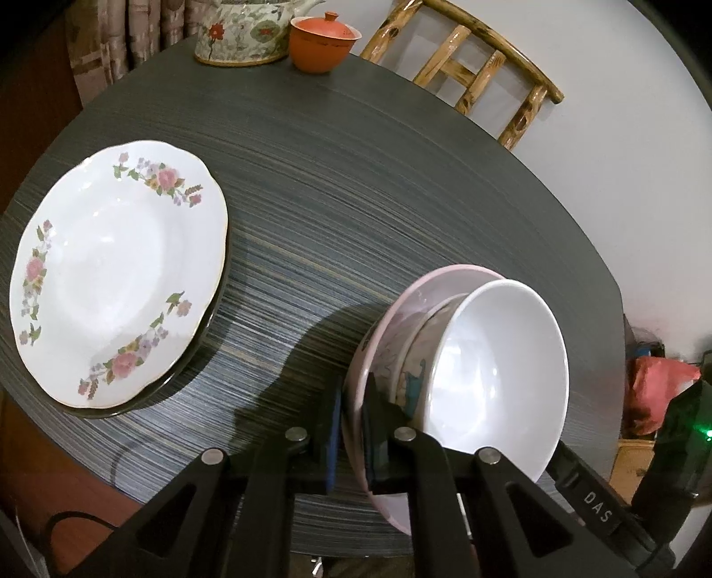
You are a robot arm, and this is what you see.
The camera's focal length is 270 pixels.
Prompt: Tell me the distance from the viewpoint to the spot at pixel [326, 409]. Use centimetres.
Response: 9.0 cm

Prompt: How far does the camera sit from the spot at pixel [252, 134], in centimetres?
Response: 20.2 cm

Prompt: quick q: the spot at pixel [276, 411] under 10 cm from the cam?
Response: no

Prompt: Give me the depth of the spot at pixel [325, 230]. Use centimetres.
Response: 20.5 cm

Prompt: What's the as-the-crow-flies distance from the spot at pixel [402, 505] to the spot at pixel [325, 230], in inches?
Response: 7.3 in

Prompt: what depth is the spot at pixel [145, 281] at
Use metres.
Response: 0.132 m

